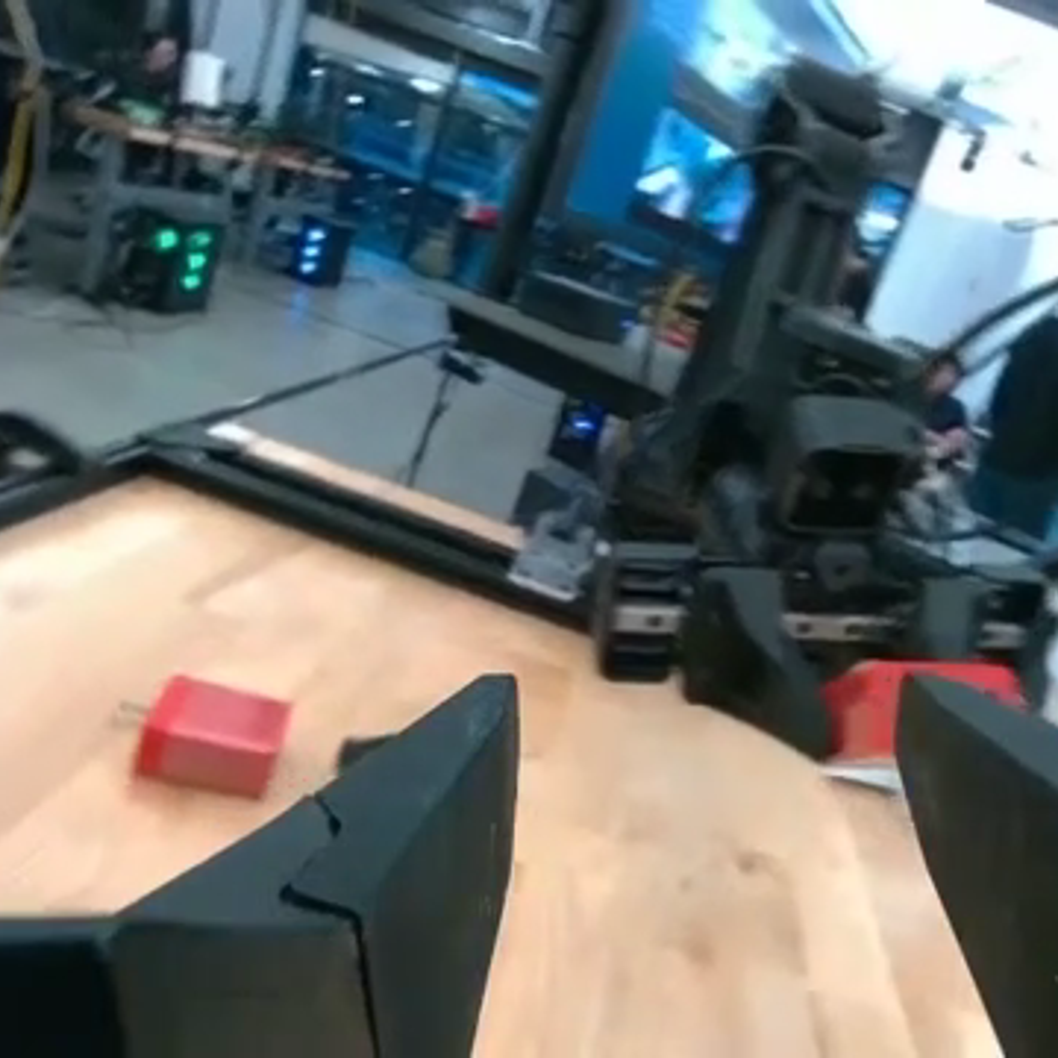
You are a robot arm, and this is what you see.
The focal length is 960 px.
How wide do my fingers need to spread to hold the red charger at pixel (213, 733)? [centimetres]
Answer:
5.6 centimetres.
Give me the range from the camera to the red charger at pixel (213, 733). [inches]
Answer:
15.9 inches.
